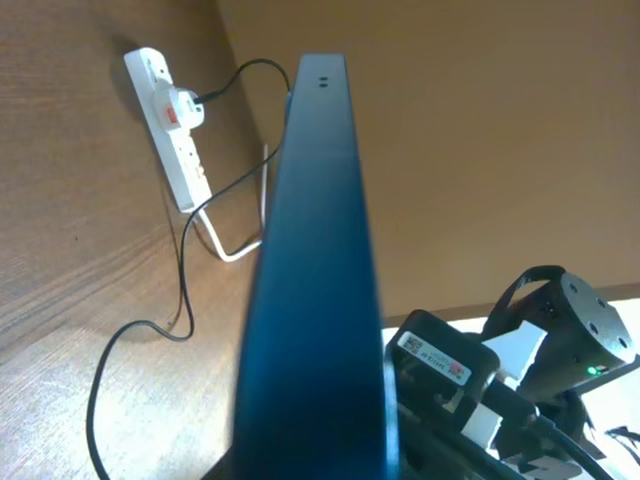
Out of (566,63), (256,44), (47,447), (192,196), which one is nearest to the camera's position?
(47,447)

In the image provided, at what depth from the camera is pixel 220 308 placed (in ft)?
2.035

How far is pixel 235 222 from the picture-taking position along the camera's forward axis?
2.391 feet

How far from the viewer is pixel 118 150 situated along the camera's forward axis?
18.86 inches

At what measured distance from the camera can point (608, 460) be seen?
28.6 centimetres

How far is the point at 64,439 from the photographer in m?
0.342

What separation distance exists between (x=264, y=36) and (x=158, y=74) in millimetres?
388

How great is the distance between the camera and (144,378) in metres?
0.443

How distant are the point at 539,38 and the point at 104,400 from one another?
852mm

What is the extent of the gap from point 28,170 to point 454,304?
0.813 meters

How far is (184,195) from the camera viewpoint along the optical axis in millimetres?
566

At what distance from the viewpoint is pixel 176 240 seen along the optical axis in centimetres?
55.2

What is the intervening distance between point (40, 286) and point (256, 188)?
20.98 inches

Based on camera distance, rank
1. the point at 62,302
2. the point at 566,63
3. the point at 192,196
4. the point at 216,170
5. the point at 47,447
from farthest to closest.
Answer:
the point at 566,63
the point at 216,170
the point at 192,196
the point at 62,302
the point at 47,447

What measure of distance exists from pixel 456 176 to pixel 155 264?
60.5 cm

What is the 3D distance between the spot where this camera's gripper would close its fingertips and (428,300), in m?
0.894

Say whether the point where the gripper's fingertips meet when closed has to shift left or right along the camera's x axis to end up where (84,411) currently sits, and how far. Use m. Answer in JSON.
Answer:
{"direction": "left", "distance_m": 0.199}

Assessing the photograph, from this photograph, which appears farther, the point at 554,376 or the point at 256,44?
the point at 256,44

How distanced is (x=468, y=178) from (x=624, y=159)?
27.8 centimetres

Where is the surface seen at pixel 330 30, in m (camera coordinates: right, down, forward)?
(0.019, -0.404, 0.831)

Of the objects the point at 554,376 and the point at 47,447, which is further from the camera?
the point at 47,447

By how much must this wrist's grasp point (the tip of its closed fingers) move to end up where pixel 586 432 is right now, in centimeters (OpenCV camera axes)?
(17.1, 9.0, 17.9)

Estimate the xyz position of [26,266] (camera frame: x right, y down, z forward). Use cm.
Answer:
(-23.2, 2.1, 34.3)

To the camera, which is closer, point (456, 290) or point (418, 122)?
point (418, 122)

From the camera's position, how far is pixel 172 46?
65.1 centimetres

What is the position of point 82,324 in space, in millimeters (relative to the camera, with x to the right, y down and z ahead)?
(-210, 75, 383)

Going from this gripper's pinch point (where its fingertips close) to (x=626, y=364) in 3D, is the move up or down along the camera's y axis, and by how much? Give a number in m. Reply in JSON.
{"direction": "down", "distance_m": 0.031}
